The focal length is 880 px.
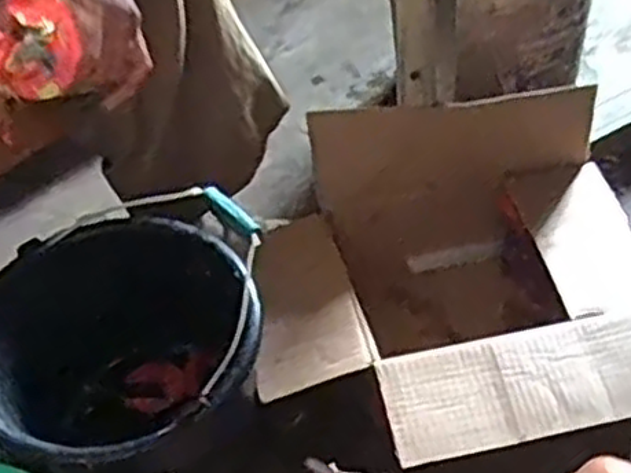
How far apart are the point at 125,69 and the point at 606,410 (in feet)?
1.70

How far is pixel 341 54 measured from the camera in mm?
1516

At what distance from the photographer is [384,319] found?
3.325 feet

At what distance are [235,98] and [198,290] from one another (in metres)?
0.21

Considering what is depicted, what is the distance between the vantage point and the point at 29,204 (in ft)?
4.29

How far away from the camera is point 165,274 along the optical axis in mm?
996

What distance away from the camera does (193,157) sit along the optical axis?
962mm

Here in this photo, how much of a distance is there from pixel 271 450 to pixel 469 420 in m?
0.26

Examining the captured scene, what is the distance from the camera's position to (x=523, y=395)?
2.732ft

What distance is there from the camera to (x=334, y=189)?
100.8 centimetres

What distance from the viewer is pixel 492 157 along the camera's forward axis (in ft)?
3.34

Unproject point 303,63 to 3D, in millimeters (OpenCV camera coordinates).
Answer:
(-8, -265, 1446)

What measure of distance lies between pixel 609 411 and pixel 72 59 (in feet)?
1.82

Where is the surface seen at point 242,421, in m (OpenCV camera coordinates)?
(-0.076, 0.208, 0.986)

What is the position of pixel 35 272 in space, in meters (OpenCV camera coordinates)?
(-0.270, 0.041, 0.930)

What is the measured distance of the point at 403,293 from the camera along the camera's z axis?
3.413 feet
